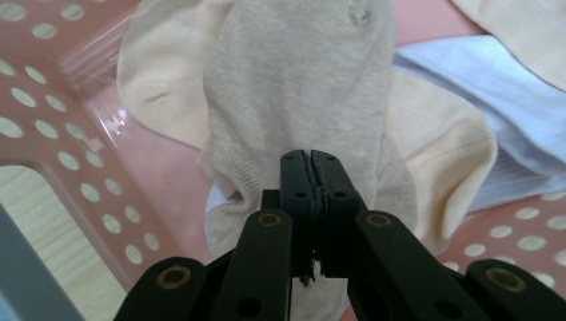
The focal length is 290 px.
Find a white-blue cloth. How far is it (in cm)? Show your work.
Location: (469, 63)
Edges: (457, 37), (541, 192)
Size in the image = sqrt((541 - 457)^2 + (192 - 37)^2) = 176 px
True size: about 8.4 cm
Distance = focal length * true size / size in the image = 290 * 8.4 / 176 = 13.8 cm
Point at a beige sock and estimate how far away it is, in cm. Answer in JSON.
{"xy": [170, 38], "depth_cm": 14.0}
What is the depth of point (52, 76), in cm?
13.7
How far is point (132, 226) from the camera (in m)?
0.125
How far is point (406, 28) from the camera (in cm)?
15.2
